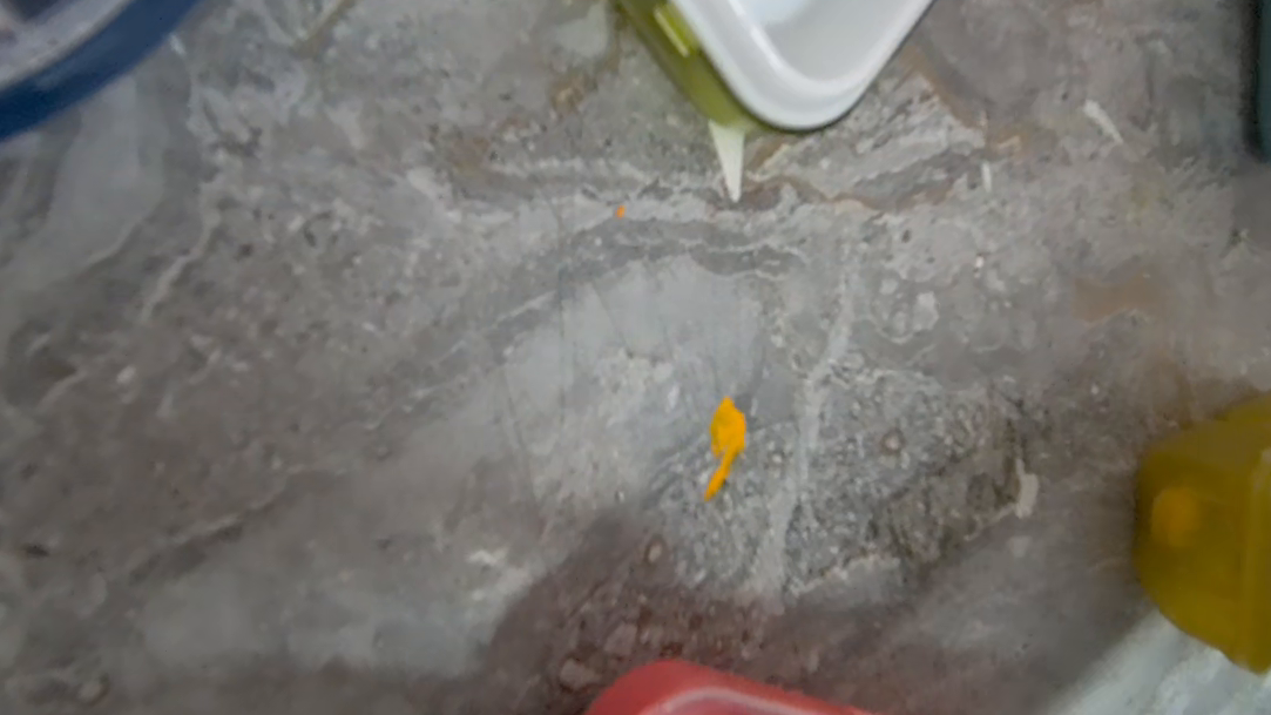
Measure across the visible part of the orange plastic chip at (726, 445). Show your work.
True size ≈ 1.2 cm
Edge pixels: (723, 485), (730, 398)
Size in pixels = sqrt((730 - 723)^2 + (485 - 398)^2) = 87 px
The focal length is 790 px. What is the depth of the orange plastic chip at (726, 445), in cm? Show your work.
Distance from the camera = focal length * true size / size in pixels = 790 * 1.2 / 87 = 10.9 cm
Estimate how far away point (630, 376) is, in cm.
10.3
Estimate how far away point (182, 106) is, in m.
0.075
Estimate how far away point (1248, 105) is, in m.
0.169
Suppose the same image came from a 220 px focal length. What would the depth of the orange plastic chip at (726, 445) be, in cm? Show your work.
Distance from the camera = focal length * true size / size in pixels = 220 * 1.2 / 87 = 3.0 cm
